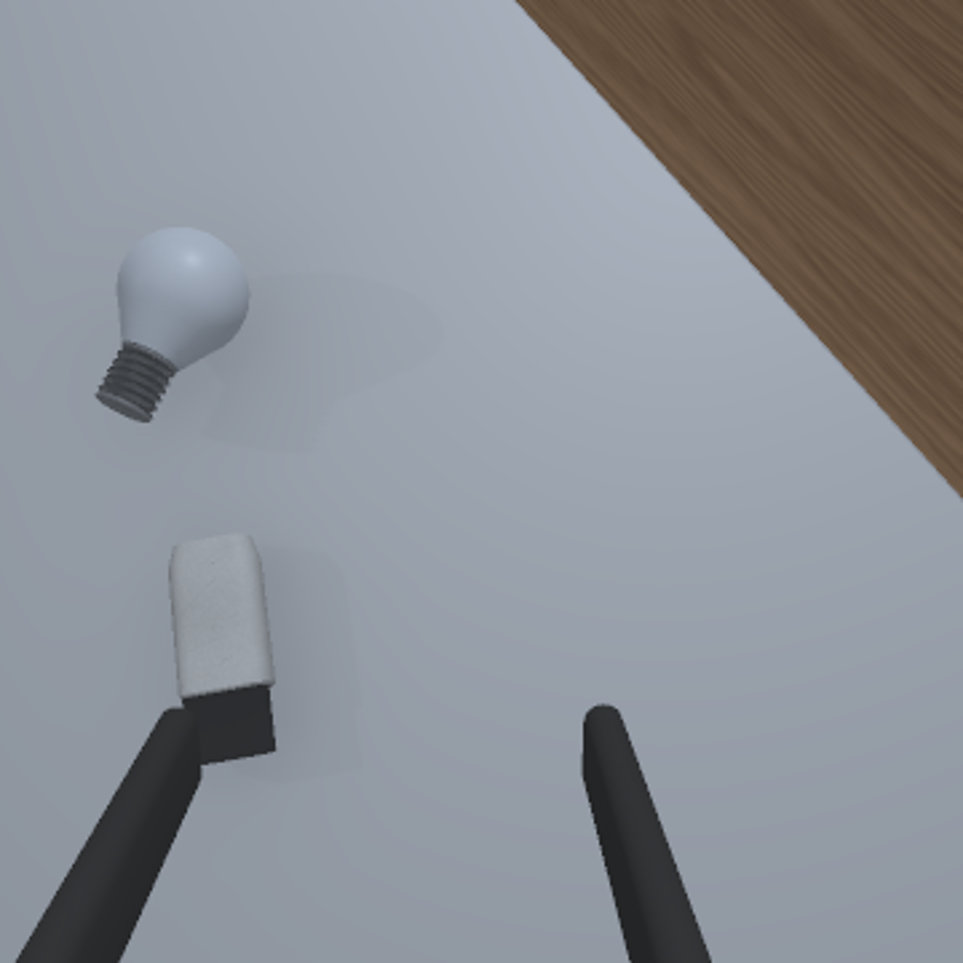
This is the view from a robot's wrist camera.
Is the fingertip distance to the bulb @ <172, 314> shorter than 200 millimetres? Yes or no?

yes

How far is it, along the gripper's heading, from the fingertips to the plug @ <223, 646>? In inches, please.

Still 2.9 inches.

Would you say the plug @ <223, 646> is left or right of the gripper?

Easy: left.

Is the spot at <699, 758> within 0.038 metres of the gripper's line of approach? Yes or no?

no

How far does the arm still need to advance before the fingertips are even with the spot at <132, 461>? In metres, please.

Roughly 0.118 metres ahead of the tips.

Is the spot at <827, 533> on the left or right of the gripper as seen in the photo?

Right, judging by the image.

